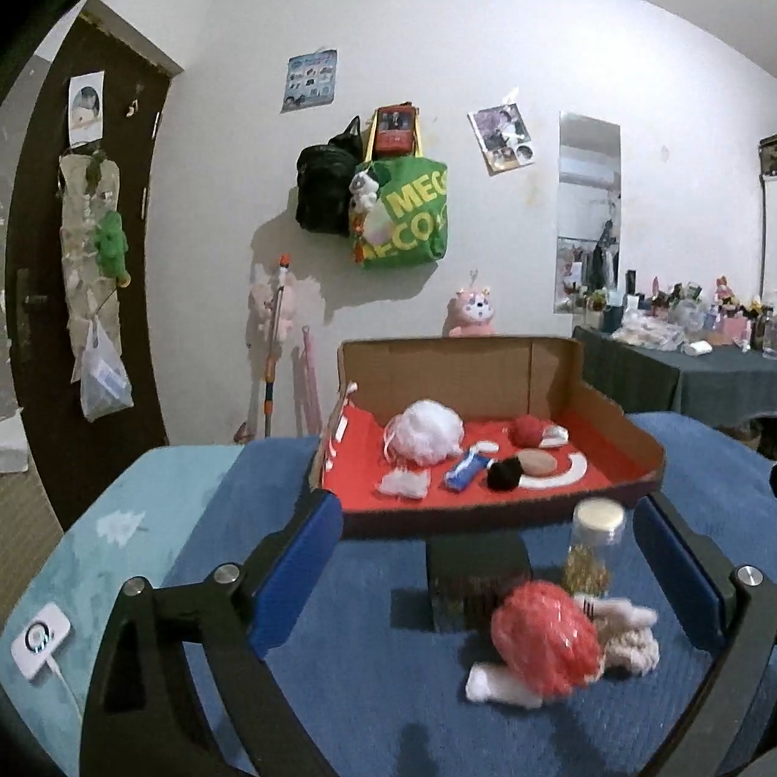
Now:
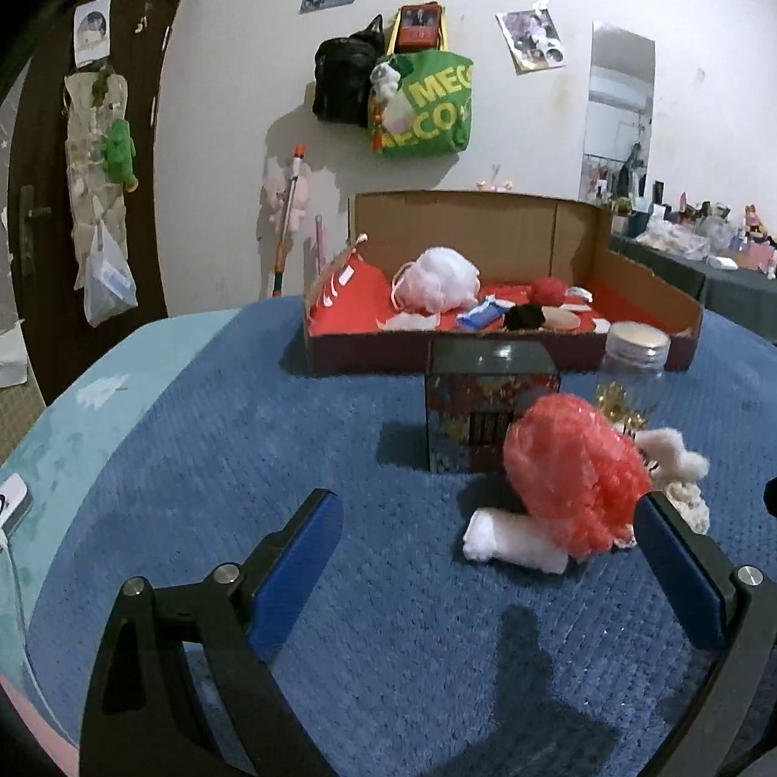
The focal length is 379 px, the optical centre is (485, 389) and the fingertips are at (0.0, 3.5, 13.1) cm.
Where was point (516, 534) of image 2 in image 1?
[504, 684]
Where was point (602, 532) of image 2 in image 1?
[564, 686]
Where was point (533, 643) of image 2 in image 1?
[520, 756]
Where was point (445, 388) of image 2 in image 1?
[443, 585]
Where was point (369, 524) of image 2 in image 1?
[391, 677]
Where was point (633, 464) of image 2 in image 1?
[584, 642]
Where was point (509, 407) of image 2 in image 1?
[494, 592]
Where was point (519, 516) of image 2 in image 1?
[505, 669]
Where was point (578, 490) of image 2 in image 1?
[544, 664]
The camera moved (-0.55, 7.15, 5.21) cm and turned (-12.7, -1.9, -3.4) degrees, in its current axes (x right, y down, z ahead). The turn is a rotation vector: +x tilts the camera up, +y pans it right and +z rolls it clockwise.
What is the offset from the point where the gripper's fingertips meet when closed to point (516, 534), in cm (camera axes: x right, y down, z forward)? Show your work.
Match in image 1: (504, 684)
Lens distortion: too large to triangulate
Depth ≈ 15.9 cm
Right of the camera ≈ 1.4 cm
Down from the camera ≈ 6.5 cm
Offset = (right, down, depth) − fingertips = (1.4, 6.5, 15.9) − (0.0, 3.5, 13.1) = (1.4, 3.0, 2.8) cm
Is that point where the fingertips would close? no
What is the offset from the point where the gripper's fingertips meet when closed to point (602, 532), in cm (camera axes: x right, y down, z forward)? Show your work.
Match in image 1: (564, 686)
Lens distortion: too large to triangulate
Depth ≈ 13.6 cm
Right of the camera ≈ 4.6 cm
Down from the camera ≈ 5.6 cm
Offset = (right, down, depth) − fingertips = (4.6, 5.6, 13.6) − (0.0, 3.5, 13.1) = (4.6, 2.1, 0.5) cm
Is that point where the fingertips would close? no
